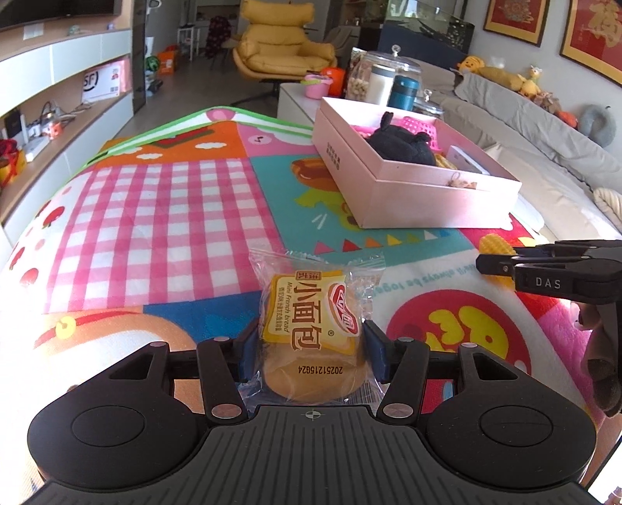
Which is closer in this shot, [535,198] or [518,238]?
[518,238]

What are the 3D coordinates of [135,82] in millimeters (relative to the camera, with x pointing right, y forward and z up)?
(-1437, 1739, 1416)

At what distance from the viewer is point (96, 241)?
18.7 cm

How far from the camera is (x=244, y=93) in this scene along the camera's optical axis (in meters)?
2.402

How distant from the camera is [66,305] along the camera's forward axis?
14.2 centimetres

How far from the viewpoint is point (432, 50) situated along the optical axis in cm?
193.6

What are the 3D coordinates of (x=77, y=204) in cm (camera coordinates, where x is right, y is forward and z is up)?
(-22.9, 21.3, 5.1)

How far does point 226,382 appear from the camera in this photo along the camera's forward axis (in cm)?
7.2

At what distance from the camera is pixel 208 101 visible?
2.165m

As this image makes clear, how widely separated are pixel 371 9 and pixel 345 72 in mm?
1678

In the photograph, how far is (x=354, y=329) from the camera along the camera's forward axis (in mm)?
124

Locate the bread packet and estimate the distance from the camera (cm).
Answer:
(313, 330), 12.0 cm

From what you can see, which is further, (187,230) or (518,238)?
(518,238)

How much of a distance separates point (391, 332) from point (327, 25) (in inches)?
233.31

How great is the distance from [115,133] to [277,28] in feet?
5.197

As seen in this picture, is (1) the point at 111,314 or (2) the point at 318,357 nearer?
(2) the point at 318,357

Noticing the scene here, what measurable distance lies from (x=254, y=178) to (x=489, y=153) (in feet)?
4.681

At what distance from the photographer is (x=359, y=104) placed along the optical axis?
0.356 metres
